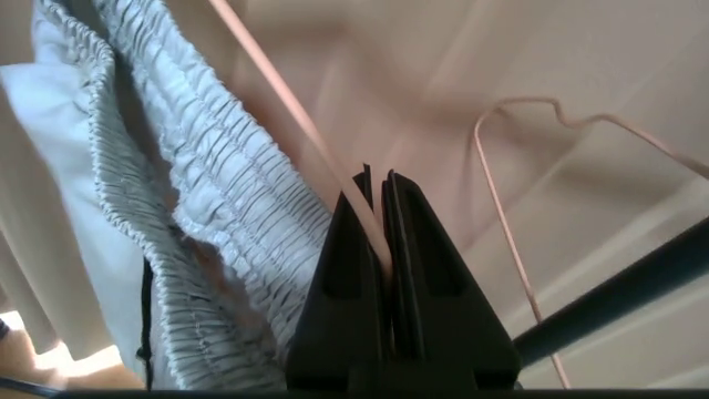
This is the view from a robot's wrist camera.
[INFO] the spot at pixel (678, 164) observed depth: 36 cm.
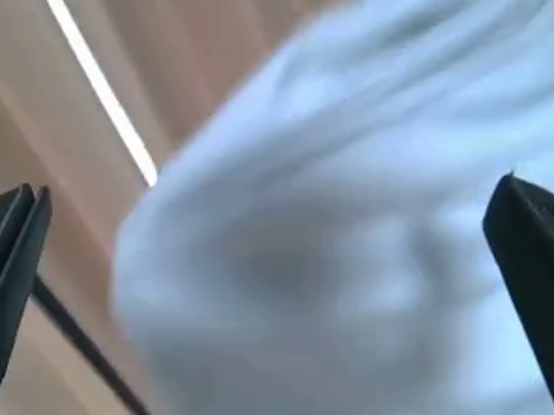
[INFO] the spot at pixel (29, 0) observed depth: 58 cm.
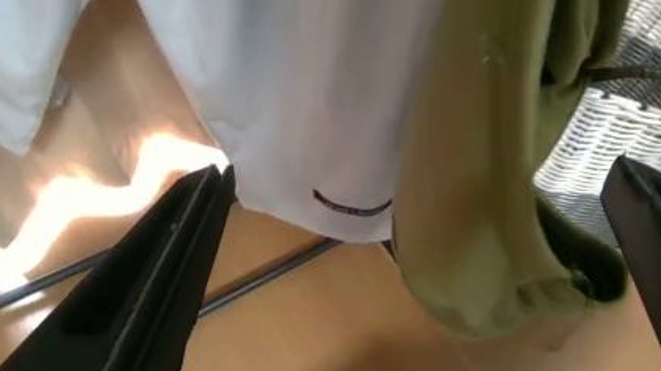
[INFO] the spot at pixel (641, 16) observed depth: 68 cm.
